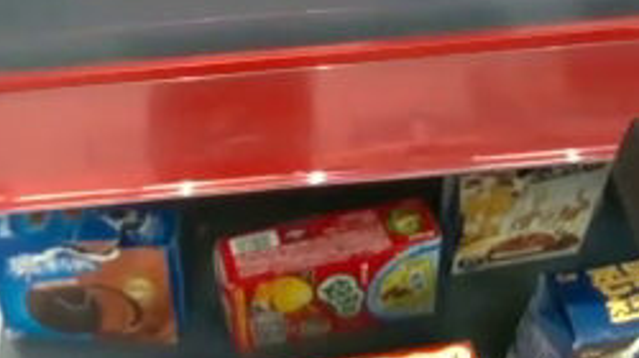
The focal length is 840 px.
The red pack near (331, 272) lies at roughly 0.563 metres from the camera.
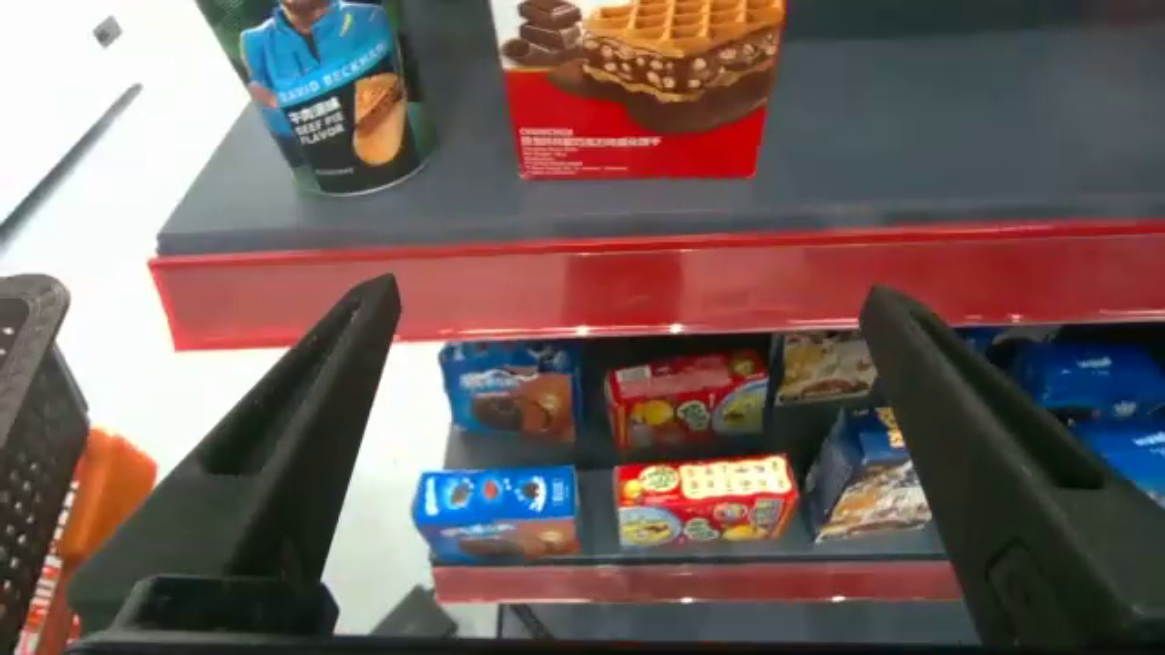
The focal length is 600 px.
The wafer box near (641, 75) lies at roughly 0.208 metres from the camera.
